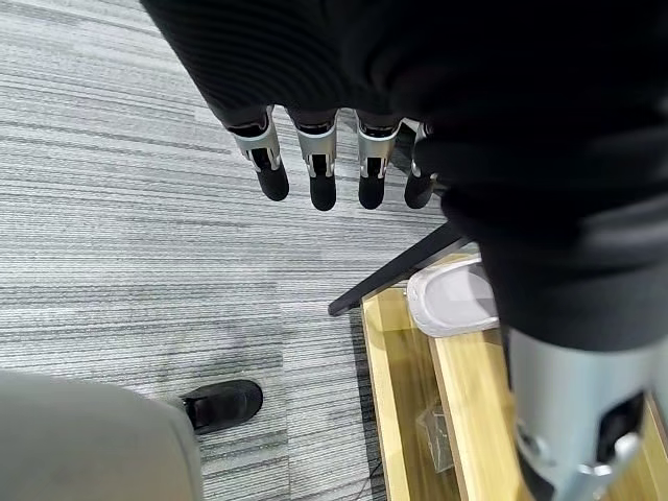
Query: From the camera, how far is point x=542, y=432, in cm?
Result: 6.8 centimetres
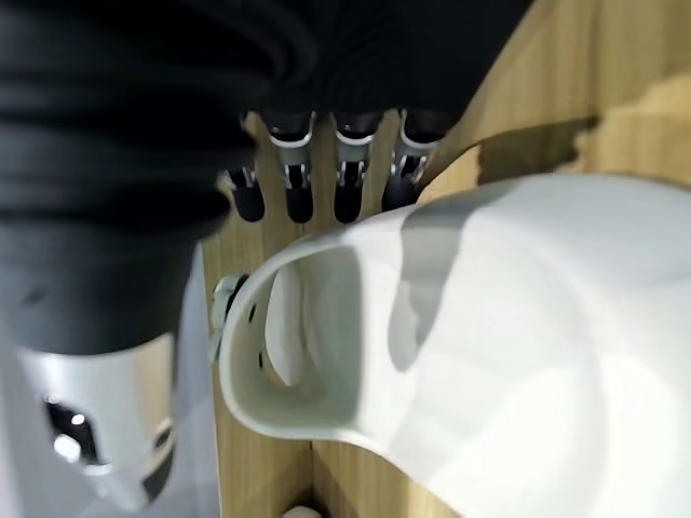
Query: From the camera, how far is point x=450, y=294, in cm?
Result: 14.0 centimetres
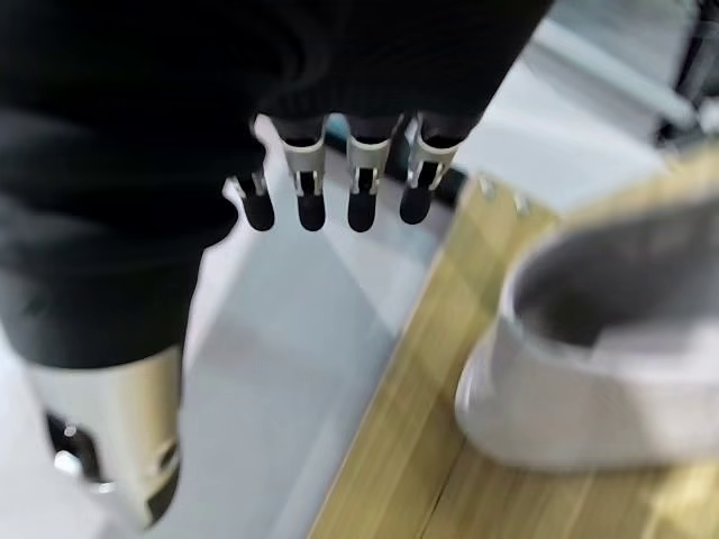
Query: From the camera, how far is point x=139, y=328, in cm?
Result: 6.1 centimetres
